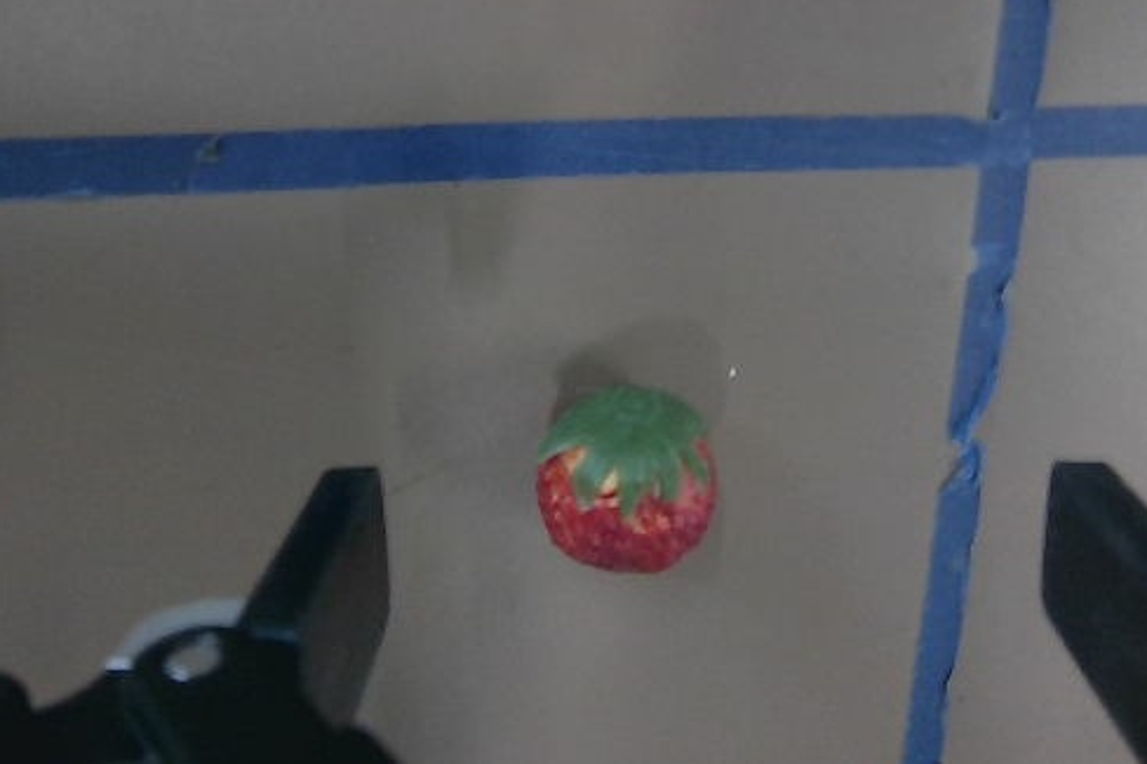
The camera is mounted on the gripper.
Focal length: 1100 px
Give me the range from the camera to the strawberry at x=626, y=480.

The depth is 18.2cm.

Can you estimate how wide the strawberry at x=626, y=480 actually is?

It measures about 3.0cm.

